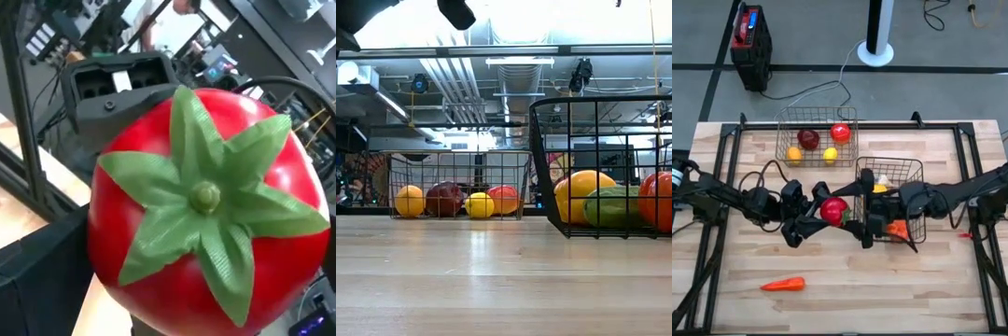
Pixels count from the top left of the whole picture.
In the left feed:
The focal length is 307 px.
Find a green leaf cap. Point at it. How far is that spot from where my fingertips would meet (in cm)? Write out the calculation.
Where the fingertips would meet: pixel (215, 217), depth ≈ 10.9 cm
Green leaf cap: pixel (205, 202), depth ≈ 7.2 cm
Ahead = object depth − fingertip depth = 7.2 − 10.9 = -3.7 cm
Right of the fingertips ≈ -0.6 cm
Down from the fingertips ≈ -1.0 cm
Straight-line distance = √(ahead² + right² + down²) = √((-3.7)² + (-0.6)² + (-1.0)²) = 3.9 cm
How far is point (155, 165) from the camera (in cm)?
7.3
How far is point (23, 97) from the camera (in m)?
0.467
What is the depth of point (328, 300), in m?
3.394
